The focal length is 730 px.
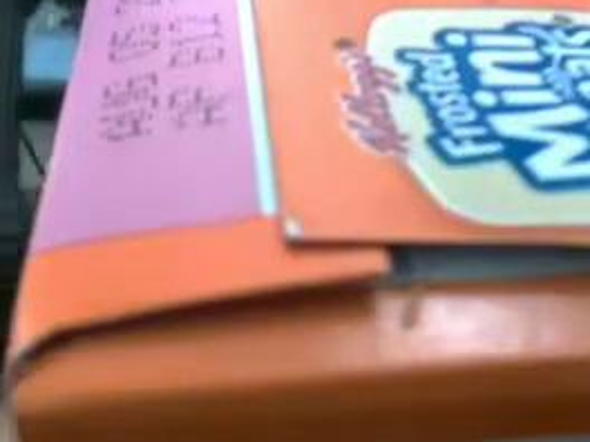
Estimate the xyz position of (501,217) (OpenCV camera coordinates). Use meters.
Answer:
(0.014, 0.000, 0.050)

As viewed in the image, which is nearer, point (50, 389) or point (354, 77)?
point (50, 389)

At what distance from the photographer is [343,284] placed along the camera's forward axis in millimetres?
47

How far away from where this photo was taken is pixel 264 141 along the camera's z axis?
57 mm

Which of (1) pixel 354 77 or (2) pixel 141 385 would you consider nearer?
(2) pixel 141 385

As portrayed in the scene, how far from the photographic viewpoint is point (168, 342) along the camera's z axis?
0.044 meters

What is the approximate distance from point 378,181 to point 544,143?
0.014 metres

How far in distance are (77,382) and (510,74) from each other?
0.044 meters

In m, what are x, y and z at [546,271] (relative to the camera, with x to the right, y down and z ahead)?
(0.017, 0.003, 0.049)

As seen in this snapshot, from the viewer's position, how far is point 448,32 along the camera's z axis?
0.224 ft

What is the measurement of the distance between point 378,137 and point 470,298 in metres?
0.016

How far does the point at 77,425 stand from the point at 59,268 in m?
0.011

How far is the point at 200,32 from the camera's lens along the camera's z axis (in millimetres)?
70

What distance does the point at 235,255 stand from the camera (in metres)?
0.048

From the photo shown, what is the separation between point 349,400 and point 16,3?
2.102 ft

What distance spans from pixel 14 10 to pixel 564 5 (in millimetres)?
612

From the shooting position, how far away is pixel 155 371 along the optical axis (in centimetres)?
4.3

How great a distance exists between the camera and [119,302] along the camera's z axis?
0.045 meters

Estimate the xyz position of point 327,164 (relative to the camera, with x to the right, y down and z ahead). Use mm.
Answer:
(2, -4, 54)

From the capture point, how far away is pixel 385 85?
0.202 ft
